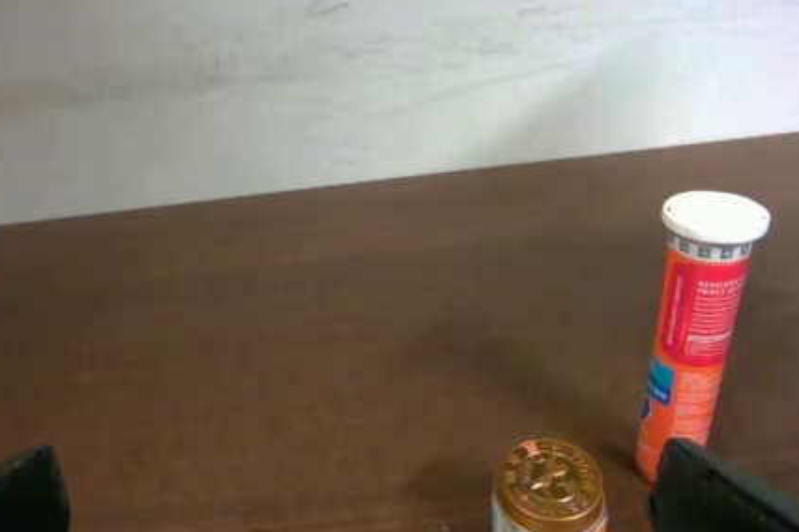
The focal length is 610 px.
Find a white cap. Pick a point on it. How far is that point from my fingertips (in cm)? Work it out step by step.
Where the fingertips would meet: at (360, 475), depth ≈ 9.5 cm
White cap: at (710, 218), depth ≈ 21.9 cm
Forward = object depth − fingertip depth = 21.9 − 9.5 = 12.4 cm
Right of the fingertips ≈ 12.6 cm
Down from the fingertips ≈ -4.9 cm
Total distance = √(forward² + right² + down²) = √(12.4² + 12.6² + (-4.9)²) = 18.3 cm
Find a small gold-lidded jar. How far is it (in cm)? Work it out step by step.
Position in the image: (547, 495)
Edge pixels: (493, 516), (607, 516)
Span in pixels = 607 − 493 = 114 px
Real span ≈ 4.2 cm
Depth = focal length × real span ÷ span in pixels = 610 × 4.2 ÷ 114 = 22.5 cm
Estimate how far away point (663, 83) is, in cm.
58.6
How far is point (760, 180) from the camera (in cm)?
52.7
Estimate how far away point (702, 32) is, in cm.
56.3
